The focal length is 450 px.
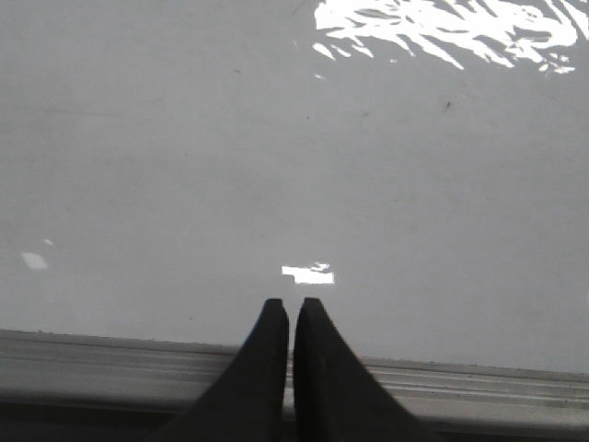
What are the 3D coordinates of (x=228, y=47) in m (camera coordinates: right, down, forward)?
(-0.024, -0.056, 0.166)

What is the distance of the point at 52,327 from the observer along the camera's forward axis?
15.6 centimetres

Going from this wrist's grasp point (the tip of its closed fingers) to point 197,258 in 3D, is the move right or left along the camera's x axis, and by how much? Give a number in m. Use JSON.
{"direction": "left", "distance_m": 0.034}

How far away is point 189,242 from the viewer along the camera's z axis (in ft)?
0.530

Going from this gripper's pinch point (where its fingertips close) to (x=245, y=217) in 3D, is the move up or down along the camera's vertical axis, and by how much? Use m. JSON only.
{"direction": "up", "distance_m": 0.028}

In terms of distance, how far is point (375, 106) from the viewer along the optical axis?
0.555 ft

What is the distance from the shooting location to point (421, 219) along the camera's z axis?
169mm

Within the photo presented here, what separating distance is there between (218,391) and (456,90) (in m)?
0.142

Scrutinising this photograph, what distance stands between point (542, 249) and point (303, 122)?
0.101m

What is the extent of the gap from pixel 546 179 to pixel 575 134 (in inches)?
0.82

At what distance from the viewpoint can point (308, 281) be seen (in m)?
0.165

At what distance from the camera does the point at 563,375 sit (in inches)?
6.68

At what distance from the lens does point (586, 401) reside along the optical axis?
6.63 inches

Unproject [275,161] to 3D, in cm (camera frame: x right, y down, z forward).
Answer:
(-0.7, -1.5, 16.6)

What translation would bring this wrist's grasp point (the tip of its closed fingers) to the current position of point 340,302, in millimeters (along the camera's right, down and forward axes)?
(17, 3, 49)

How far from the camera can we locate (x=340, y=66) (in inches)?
6.65

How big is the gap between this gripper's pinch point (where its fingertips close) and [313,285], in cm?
4.9

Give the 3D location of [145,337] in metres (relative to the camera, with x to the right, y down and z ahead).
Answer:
(-0.052, 0.047, 0.158)

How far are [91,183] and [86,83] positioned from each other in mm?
35

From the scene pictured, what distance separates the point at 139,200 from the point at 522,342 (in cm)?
14.9

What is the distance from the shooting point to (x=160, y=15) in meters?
0.164
